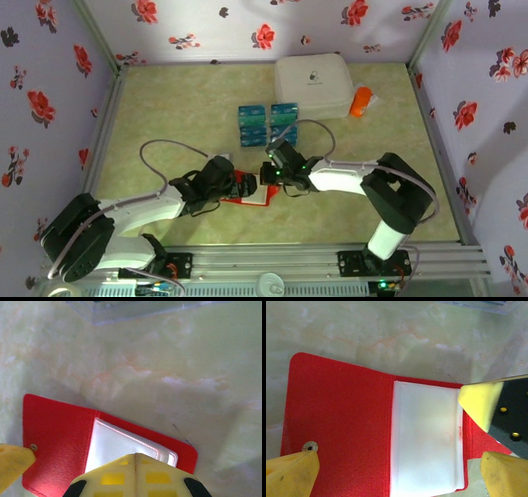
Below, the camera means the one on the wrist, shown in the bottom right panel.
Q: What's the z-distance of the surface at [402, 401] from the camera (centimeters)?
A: 14.4 cm
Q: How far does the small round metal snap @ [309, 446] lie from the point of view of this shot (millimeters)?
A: 107 mm
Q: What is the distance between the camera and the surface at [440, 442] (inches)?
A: 6.1 in
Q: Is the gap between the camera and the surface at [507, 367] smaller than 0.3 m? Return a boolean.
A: true
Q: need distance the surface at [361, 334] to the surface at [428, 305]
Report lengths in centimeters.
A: 8.1 cm
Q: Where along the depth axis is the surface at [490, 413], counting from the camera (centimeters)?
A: 10.8 cm
